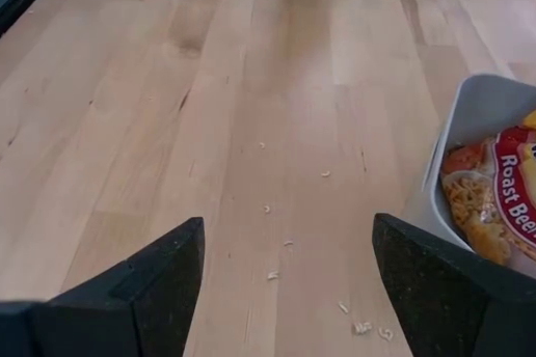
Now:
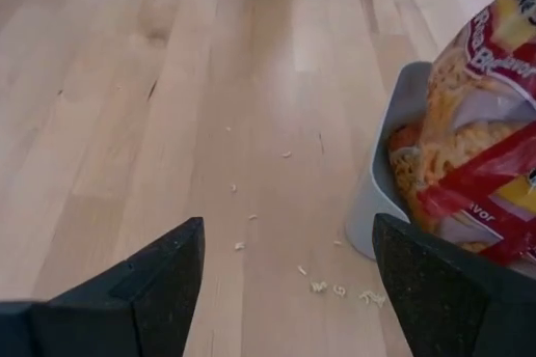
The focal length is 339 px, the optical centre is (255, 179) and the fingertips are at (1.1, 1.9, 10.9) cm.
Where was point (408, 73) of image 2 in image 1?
[472, 85]
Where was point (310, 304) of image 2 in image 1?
[351, 346]
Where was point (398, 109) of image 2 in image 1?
[458, 125]
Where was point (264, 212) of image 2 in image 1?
[301, 238]
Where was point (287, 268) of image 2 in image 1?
[326, 303]
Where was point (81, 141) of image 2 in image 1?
[109, 153]
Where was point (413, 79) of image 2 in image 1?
[476, 93]
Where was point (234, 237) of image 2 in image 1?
[266, 264]
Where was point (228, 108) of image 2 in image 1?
[262, 122]
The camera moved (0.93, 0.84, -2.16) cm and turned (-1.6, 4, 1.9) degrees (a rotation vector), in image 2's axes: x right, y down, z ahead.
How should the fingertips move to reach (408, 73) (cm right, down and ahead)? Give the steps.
Same point in image 1: (472, 85)
Lens distortion: small
With the camera's turn undone = (472, 85) rotated by (1.6, -4, -1.9) degrees = (438, 72)
Disparity in x = 438 - 408 = 30 px
Pixels from centre = 438 - 255 = 183 px
Depth = (focal length · move right - pixels from centre · move ahead) / disparity = (339 · 0.93 - 183 · (-2.16)) / 30 = (315.27 - (-395.28)) / 30 = 710.55 / 30 = 23.7 cm
Right of the camera = (x - centre x) · depth / focal length = (408 - 255) · 23.7 / 339 = 10.7 cm
Down from the camera = (y - centre y) · depth / focal length = (73 - 179) · 23.7 / 339 = -7.4 cm
Offset = (right, down, depth) - fingertips = (10.7, -7.4, 23.7) - (1.1, 1.9, 10.9) = (9.6, -9.3, 12.8) cm
Would closing now pinch that exact spot? no
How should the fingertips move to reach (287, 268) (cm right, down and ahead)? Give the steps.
Same point in image 1: (326, 303)
Lens distortion: small
With the camera's turn undone = (326, 303) rotated by (1.6, -4, -1.9) degrees = (305, 289)
Disparity in y = 289 - 268 = 21 px
Pixels from centre = 289 - 179 = 110 px
Depth = (focal length · move down - pixels from centre · move ahead) / disparity = (339 · 0.84 - 110 · (-2.16)) / 21 = (284.76 - (-237.6)) / 21 = 522.36 / 21 = 24.9 cm
Right of the camera = (x - centre x) · depth / focal length = (287 - 255) · 24.9 / 339 = 2.4 cm
Down from the camera = (y - centre y) · depth / focal length = (268 - 179) · 24.9 / 339 = 6.5 cm
Offset = (right, down, depth) - fingertips = (2.4, 6.5, 24.9) - (1.1, 1.9, 10.9) = (1.3, 4.6, 14.0) cm
Would closing now pinch that exact spot? no
